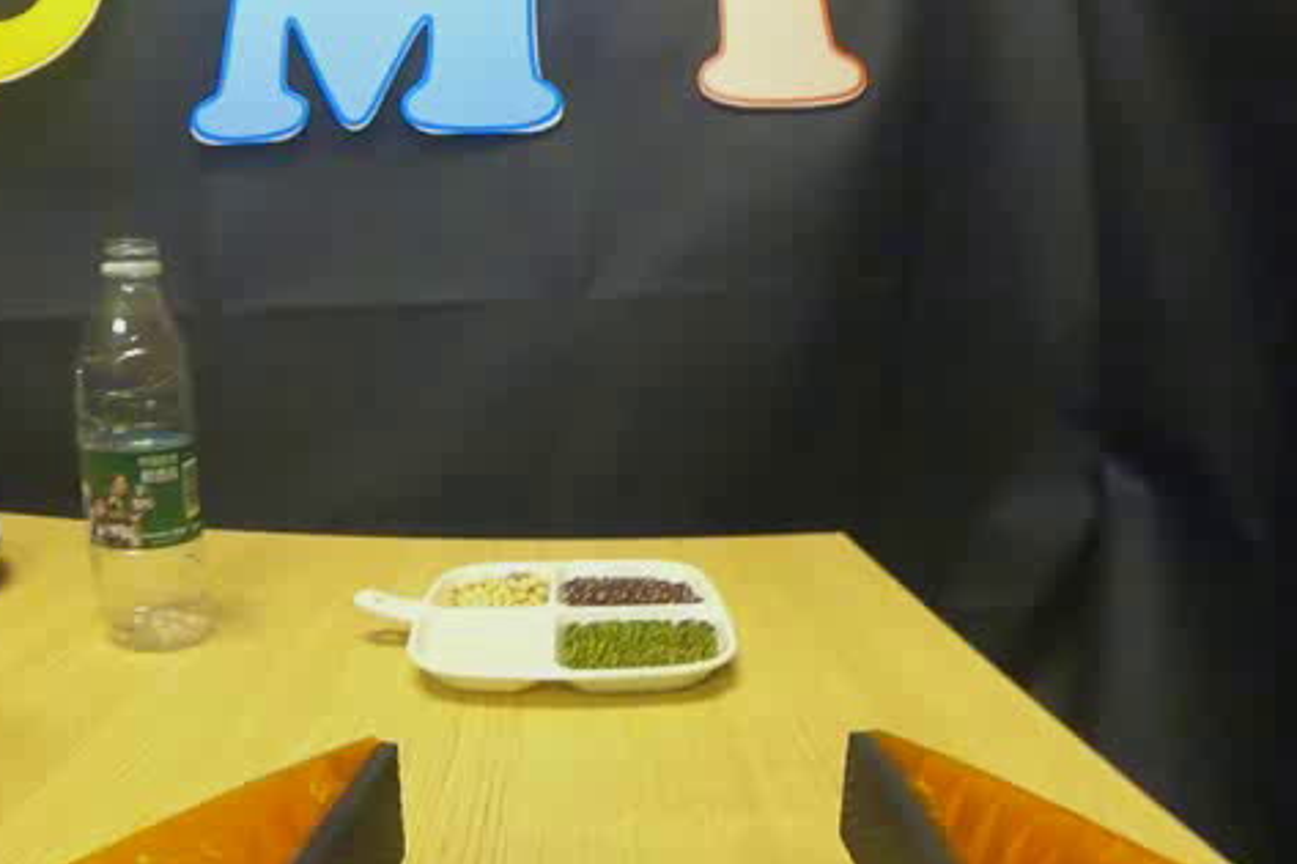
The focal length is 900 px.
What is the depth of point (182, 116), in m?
0.69
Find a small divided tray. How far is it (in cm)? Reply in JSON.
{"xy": [489, 648], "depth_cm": 40.6}
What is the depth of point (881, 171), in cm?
78.9
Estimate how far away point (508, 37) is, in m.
0.74
